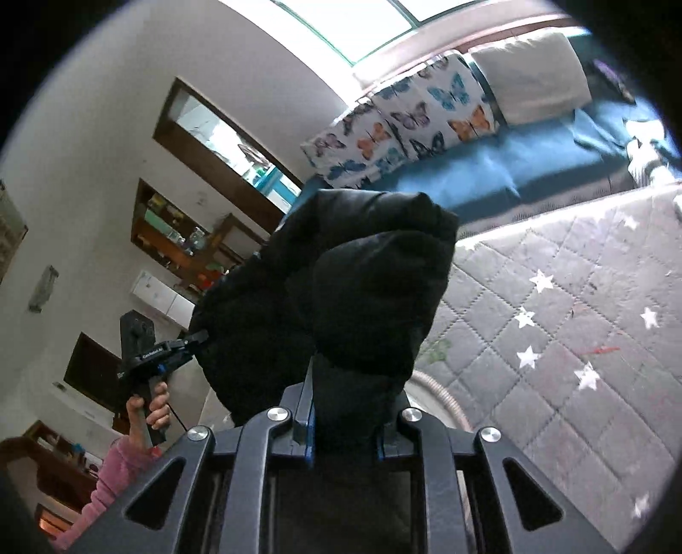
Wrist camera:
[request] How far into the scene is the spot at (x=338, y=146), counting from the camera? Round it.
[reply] 158cm
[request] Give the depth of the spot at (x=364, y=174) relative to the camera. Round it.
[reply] 166cm
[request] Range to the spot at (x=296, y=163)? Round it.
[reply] 200cm
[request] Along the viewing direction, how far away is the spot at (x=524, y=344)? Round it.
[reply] 21cm
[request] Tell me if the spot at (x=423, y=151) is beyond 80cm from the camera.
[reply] yes
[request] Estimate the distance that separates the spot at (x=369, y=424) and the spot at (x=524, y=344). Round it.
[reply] 21cm
